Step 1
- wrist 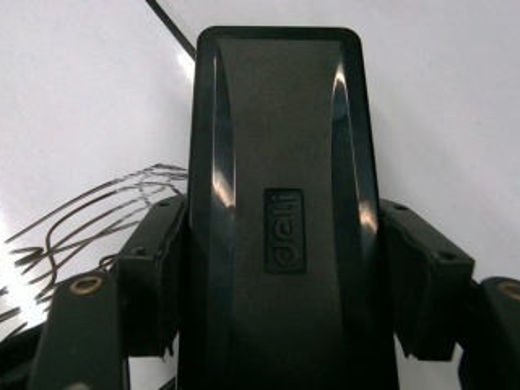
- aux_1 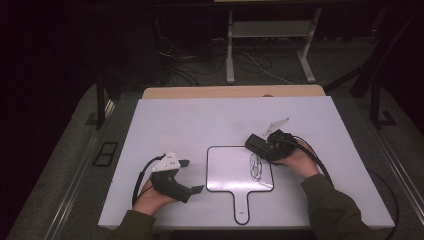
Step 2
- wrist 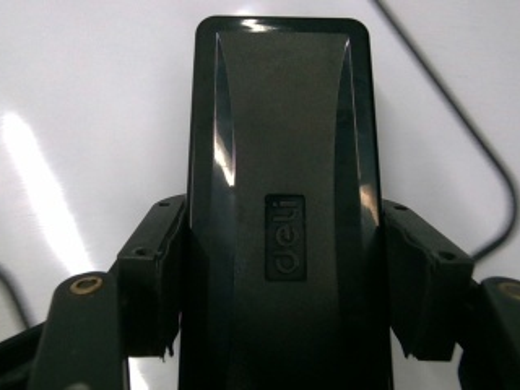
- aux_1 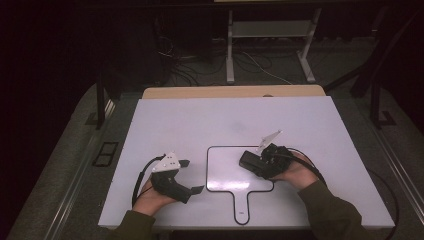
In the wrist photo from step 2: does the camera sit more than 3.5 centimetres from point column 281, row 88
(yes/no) yes
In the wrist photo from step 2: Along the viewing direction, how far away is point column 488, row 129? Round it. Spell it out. thirteen centimetres
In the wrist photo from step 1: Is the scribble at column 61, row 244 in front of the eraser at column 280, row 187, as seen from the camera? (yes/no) no
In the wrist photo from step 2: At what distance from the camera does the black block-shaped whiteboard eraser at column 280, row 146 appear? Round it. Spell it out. eight centimetres
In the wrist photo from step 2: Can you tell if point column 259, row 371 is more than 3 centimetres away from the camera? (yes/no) yes
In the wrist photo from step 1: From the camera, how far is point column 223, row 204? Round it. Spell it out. eight centimetres
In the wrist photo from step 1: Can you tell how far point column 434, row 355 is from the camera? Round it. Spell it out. seven centimetres
